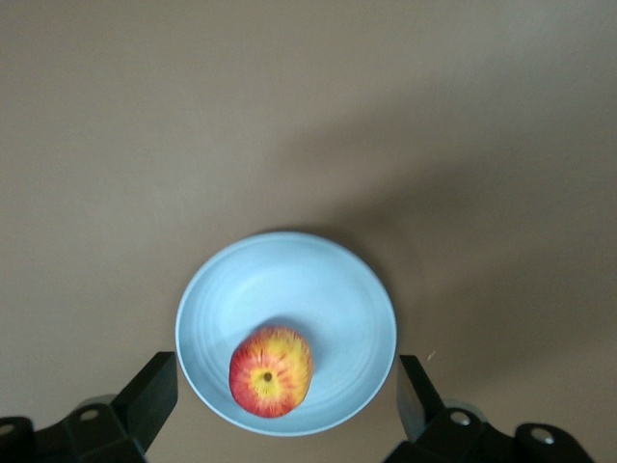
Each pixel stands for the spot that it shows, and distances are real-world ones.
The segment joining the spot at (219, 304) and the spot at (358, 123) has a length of 20.6cm.
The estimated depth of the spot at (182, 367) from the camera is 33.6cm.
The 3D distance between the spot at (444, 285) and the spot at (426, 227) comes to 6.1cm.
